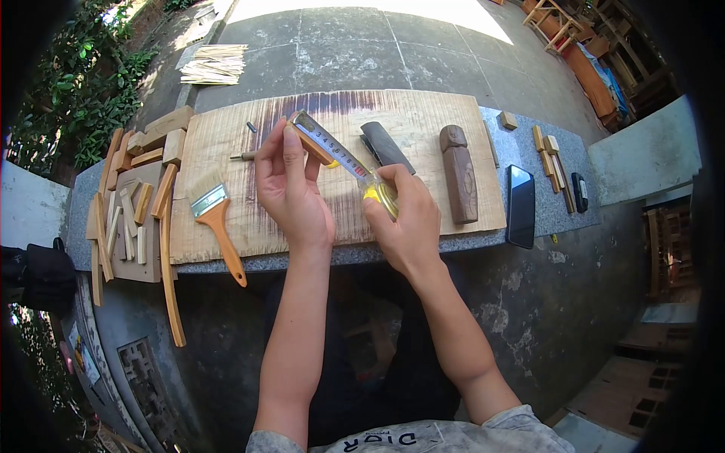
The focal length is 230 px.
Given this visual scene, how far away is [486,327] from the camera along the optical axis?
1.001 meters

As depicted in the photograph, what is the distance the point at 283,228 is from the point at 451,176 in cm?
25.3

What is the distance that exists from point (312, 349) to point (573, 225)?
664 mm

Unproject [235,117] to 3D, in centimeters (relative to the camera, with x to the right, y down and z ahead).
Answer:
(-21.5, -19.3, 33.5)

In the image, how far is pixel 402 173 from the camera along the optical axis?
10.63 inches

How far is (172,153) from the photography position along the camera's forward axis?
0.297 metres

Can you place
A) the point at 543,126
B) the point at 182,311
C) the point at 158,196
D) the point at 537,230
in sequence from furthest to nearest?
the point at 182,311 → the point at 543,126 → the point at 537,230 → the point at 158,196

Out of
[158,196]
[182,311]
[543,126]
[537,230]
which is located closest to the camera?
[158,196]

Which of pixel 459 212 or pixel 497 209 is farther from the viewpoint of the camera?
pixel 497 209

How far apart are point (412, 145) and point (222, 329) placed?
104.2 centimetres

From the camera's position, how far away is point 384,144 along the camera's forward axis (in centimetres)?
32.3

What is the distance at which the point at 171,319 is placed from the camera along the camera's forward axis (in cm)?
26.9

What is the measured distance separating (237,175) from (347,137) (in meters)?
0.182

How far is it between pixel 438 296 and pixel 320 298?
0.477ft

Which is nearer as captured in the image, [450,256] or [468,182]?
[468,182]

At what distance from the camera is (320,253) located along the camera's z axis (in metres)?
0.255

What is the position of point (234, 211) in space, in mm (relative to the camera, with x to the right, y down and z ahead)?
(-184, -24, 312)

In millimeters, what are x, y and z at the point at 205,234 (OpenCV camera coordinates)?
(-234, 10, 303)

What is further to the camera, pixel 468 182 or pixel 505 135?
pixel 505 135

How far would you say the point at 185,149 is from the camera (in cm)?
31.8

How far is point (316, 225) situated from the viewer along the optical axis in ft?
0.785

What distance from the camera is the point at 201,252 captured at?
0.974 ft

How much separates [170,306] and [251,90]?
1.630 meters
